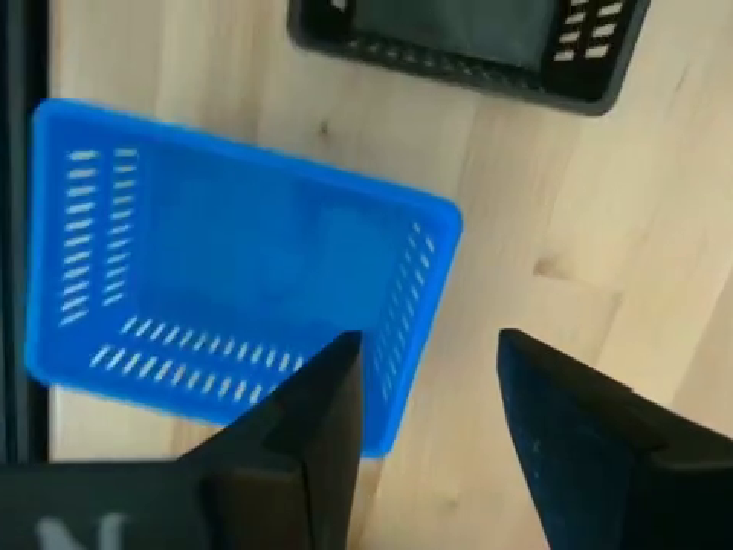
**Which of the surface at (6, 271) or the surface at (464, 49) is the shorter distance from the camera?**
The surface at (464, 49).

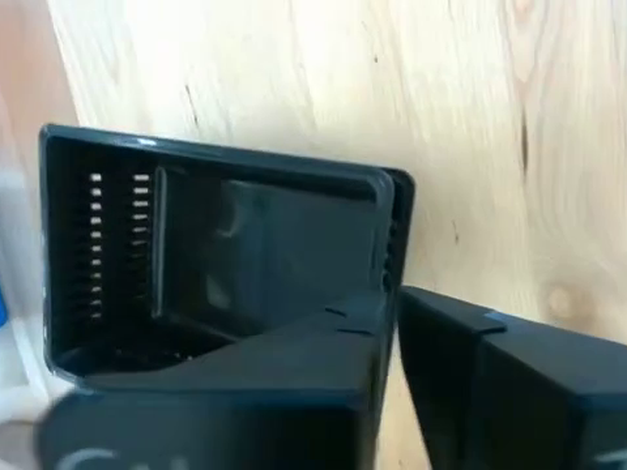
**Which of the surface at (1, 333) or the surface at (48, 174) is the shorter distance from the camera?**
The surface at (48, 174).

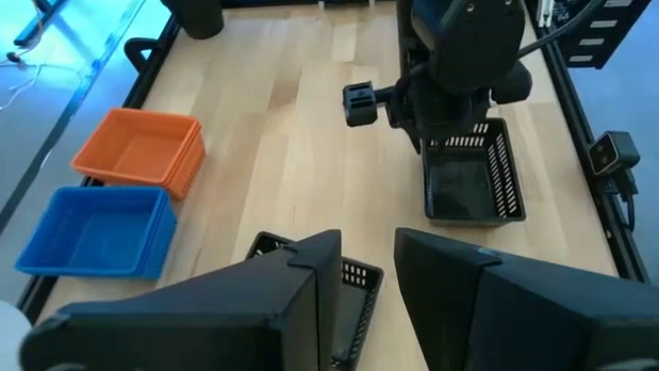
**Which of the surface at (249, 195) or the surface at (19, 193) is the shorter distance from the camera?**
The surface at (249, 195).

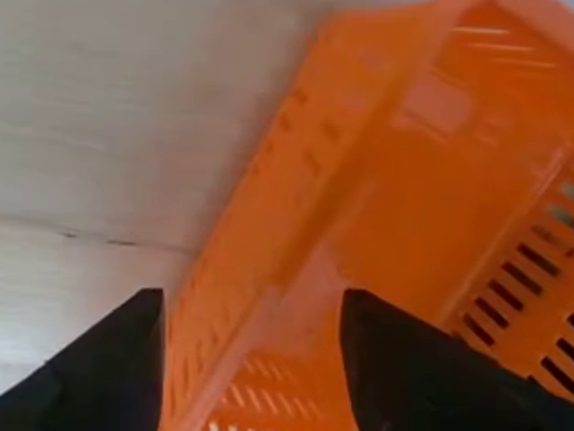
**Which of the surface at (78, 281) or the surface at (127, 390) is the shorter distance from the camera?**
The surface at (127, 390).

